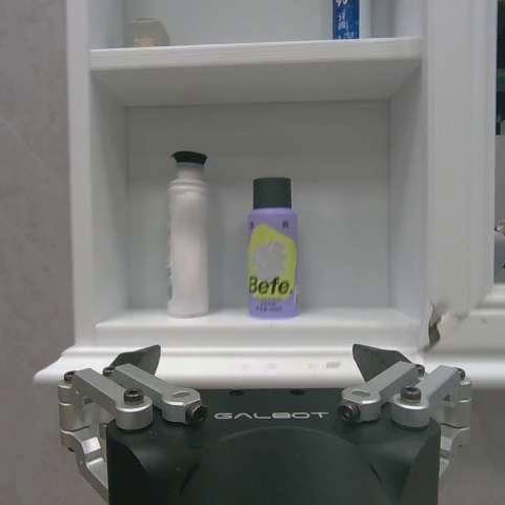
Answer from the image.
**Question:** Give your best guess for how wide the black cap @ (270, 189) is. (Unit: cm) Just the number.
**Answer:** 3.2

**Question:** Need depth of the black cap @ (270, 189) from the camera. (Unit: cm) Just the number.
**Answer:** 35.7

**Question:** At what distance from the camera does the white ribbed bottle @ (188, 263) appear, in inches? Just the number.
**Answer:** 14.4

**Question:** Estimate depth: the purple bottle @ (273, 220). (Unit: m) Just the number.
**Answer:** 0.353

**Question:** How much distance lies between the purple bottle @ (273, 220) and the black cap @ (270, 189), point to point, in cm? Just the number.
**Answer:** 2.7

